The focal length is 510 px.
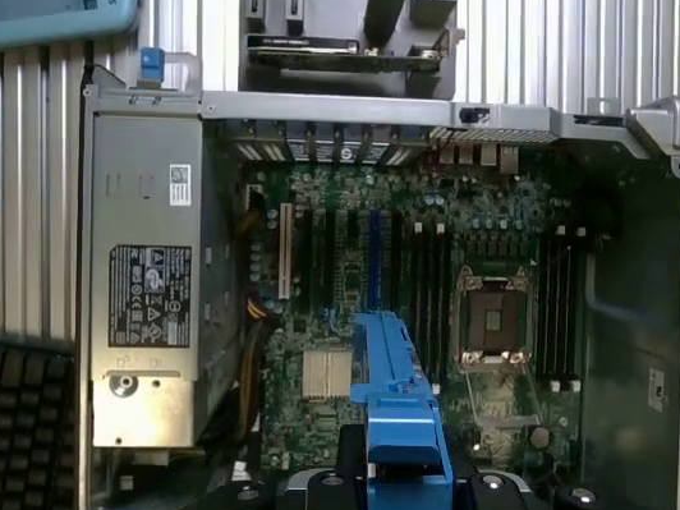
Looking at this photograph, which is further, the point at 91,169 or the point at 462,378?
the point at 462,378

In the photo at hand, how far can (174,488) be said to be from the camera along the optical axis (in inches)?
14.82

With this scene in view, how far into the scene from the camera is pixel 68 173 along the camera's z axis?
0.479 metres

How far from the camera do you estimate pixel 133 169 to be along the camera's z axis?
316mm

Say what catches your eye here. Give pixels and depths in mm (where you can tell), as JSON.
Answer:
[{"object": "disk", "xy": [395, 395]}, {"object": "motherboard", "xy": [463, 255], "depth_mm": 475}, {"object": "black keyboard", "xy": [9, 446], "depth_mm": 460}]

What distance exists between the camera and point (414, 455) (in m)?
0.106

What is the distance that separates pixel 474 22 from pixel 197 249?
0.355 m

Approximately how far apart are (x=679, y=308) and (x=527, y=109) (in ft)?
0.596

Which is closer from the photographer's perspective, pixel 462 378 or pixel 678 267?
pixel 678 267

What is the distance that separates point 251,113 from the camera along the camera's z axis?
12.32 inches

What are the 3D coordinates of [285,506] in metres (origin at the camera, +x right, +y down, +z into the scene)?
(-0.010, 0.048, 0.096)

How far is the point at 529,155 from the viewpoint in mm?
470

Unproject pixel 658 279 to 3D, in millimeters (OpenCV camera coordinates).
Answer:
(242, 18, 371)

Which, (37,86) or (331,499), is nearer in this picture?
(331,499)

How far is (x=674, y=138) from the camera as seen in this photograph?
32.6 centimetres

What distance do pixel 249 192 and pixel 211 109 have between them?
136 millimetres

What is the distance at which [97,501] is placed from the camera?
0.340 meters

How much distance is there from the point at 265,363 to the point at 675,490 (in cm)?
34.0
